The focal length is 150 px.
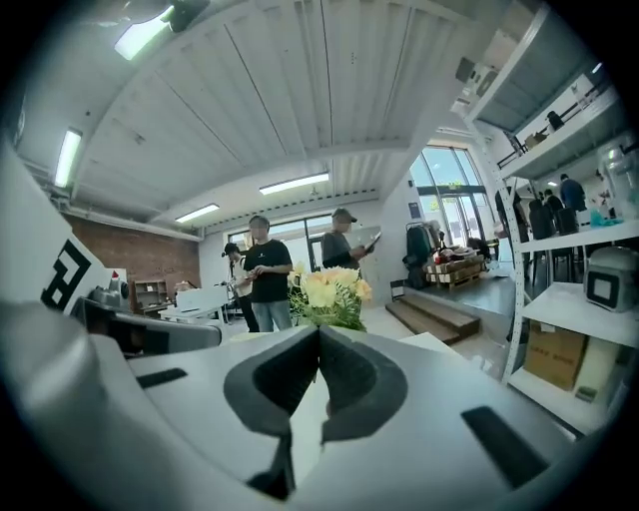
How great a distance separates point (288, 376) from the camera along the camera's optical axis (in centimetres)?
7.2

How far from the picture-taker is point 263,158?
6.634ft

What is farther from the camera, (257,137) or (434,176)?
(434,176)

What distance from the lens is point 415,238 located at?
10.398ft

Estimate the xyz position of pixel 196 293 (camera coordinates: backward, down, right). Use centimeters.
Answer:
(-151.2, 49.7, -150.3)

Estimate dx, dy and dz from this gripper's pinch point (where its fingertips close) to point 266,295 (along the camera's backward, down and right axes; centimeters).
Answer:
(-129.6, 36.5, -51.3)

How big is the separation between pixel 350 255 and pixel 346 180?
243.4cm

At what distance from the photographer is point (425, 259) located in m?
3.04

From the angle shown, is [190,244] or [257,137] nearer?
[257,137]

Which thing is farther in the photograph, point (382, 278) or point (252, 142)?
point (382, 278)

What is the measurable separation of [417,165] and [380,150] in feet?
10.86

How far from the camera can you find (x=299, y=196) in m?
3.54

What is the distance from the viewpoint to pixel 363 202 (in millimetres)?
3769

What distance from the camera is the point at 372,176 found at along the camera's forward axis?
9.856 feet

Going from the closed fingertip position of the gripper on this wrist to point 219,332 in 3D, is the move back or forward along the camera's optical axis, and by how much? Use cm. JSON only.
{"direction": "forward", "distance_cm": 2.3}

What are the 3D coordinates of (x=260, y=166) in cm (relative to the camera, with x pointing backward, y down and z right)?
(-207.6, -136.3, -92.1)

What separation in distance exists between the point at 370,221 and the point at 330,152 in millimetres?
2156

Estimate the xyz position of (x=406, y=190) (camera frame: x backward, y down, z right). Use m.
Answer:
(-3.689, -1.770, 2.449)

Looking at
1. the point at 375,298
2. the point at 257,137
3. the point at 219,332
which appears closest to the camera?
the point at 219,332

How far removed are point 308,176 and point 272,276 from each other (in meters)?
1.65

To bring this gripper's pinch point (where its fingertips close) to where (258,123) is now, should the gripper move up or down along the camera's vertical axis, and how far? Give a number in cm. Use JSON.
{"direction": "up", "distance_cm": 161.8}

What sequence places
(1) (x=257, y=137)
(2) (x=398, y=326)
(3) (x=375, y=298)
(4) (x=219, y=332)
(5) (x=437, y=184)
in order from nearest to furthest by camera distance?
(4) (x=219, y=332) → (1) (x=257, y=137) → (2) (x=398, y=326) → (3) (x=375, y=298) → (5) (x=437, y=184)

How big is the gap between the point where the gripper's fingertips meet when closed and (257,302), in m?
1.51

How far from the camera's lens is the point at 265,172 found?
209.5 centimetres

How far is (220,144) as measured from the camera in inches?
60.56

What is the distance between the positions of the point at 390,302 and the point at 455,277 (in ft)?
4.48

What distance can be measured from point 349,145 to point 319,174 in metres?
0.64
